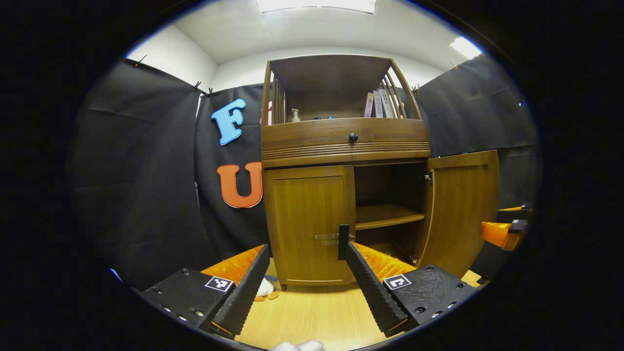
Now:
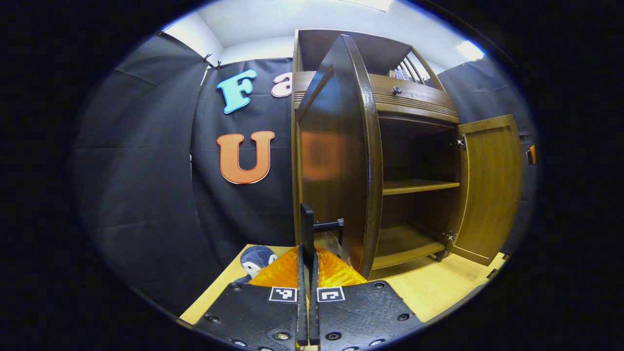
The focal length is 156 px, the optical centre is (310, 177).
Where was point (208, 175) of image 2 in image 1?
[212, 200]
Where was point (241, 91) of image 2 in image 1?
[232, 123]
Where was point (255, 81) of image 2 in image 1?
[245, 111]
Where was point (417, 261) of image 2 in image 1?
hidden
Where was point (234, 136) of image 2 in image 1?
[230, 167]
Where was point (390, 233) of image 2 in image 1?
hidden
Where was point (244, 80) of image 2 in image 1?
[235, 110]
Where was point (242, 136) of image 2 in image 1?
[237, 167]
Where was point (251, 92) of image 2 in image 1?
[242, 124]
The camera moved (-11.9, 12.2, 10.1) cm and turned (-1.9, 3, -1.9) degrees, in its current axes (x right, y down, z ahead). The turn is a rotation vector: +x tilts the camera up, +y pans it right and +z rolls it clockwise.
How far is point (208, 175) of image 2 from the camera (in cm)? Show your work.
Same point in image 1: (212, 200)
Lens distortion: too large to triangulate
Estimated depth: about 67.8 cm
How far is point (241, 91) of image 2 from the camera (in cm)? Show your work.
Same point in image 1: (232, 123)
Lens distortion: too large to triangulate
Estimated depth: about 70.2 cm
